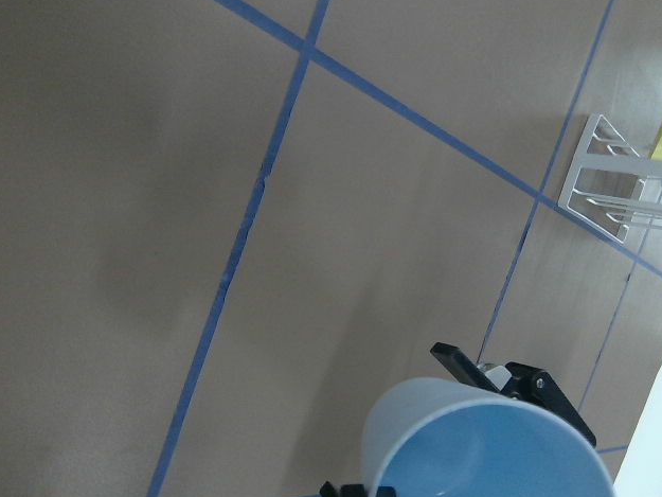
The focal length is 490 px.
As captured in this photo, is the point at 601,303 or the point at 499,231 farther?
the point at 601,303

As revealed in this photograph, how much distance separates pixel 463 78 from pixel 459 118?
37mm

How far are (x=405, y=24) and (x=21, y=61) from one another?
29.4cm

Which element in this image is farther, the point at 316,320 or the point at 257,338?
the point at 316,320

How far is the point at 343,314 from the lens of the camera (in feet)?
1.531

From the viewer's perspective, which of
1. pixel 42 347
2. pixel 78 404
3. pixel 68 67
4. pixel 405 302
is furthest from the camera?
pixel 405 302

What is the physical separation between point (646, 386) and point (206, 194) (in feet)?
3.920

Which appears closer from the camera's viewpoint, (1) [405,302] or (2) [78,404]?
(2) [78,404]

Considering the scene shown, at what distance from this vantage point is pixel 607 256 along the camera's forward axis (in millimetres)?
807

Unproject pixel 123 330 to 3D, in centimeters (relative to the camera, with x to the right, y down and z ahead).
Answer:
(-14.3, 5.6, 33.9)

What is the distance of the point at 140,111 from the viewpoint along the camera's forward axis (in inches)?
12.24

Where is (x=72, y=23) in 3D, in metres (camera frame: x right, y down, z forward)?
(-0.145, -0.126, 0.277)

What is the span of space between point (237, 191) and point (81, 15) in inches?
5.69

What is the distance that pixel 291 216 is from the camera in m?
0.401

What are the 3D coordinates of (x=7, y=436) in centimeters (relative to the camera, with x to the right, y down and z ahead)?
(-20.4, 11.9, 31.0)

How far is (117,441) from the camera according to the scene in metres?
0.357

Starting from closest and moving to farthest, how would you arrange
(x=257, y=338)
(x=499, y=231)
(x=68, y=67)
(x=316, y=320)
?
(x=68, y=67)
(x=257, y=338)
(x=316, y=320)
(x=499, y=231)

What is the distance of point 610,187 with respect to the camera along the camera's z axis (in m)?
0.750

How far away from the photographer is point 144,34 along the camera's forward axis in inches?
11.85

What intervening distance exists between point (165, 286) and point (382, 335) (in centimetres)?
24.2

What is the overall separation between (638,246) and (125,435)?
2.908 ft

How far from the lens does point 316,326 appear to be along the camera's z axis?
1.475 ft

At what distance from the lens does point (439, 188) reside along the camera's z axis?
0.506m
